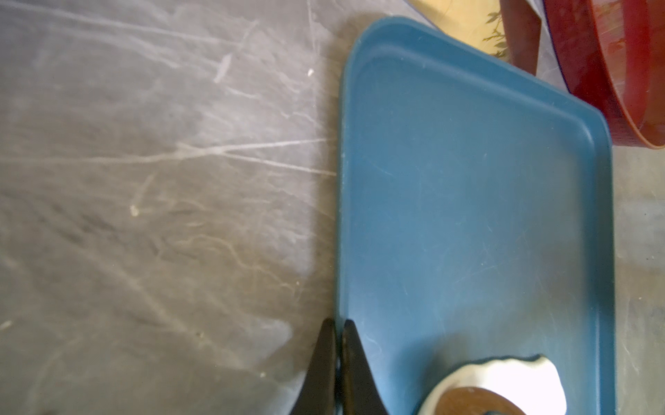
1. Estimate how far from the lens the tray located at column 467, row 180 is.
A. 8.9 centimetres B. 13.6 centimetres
B
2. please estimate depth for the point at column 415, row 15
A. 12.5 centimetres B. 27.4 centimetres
A
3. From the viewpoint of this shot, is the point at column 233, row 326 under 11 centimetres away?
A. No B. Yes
B
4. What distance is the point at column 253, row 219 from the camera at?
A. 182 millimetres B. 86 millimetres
B
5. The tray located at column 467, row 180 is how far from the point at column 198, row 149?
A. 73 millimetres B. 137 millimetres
B
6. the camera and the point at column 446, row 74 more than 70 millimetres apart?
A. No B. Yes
B
